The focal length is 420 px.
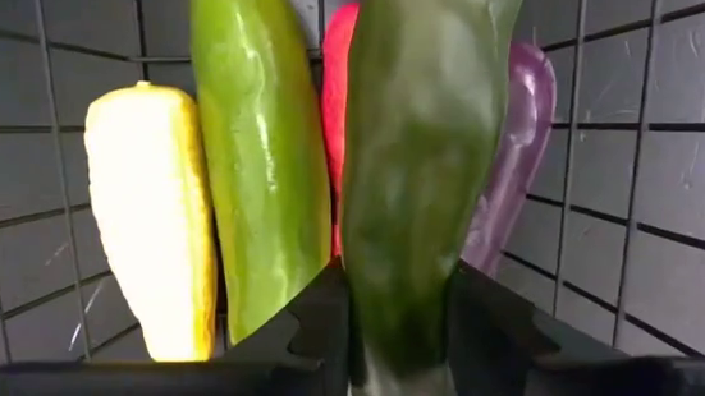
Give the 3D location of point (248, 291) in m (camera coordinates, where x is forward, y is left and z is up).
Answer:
(0.147, 0.036, -0.033)

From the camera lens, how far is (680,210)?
18.8 cm

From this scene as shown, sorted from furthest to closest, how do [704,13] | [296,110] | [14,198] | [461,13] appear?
[14,198]
[704,13]
[296,110]
[461,13]

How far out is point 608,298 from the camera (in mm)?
196

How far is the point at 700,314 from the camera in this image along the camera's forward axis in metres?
0.20

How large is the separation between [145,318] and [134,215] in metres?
0.04

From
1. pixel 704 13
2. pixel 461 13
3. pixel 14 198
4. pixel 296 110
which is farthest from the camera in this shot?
pixel 14 198

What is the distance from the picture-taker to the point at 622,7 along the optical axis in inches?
6.89

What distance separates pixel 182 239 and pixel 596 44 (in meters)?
0.19

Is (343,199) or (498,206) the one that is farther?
(498,206)

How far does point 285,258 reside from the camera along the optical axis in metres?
0.14

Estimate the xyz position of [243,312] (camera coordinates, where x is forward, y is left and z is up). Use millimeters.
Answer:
(150, 39, -41)

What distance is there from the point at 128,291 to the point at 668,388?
0.573 feet

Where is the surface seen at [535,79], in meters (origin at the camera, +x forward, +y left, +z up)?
(0.142, -0.063, 0.041)

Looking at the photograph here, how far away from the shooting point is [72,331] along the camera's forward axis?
8.11 inches

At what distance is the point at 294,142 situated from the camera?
0.468ft

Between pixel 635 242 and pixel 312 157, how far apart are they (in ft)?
0.52

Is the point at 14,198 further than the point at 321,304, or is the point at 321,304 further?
the point at 14,198

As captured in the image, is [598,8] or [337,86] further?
[598,8]

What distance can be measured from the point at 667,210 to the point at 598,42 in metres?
0.08

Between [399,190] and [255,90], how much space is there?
3.22 inches

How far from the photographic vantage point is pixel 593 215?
0.620ft

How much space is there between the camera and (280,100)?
0.464 feet
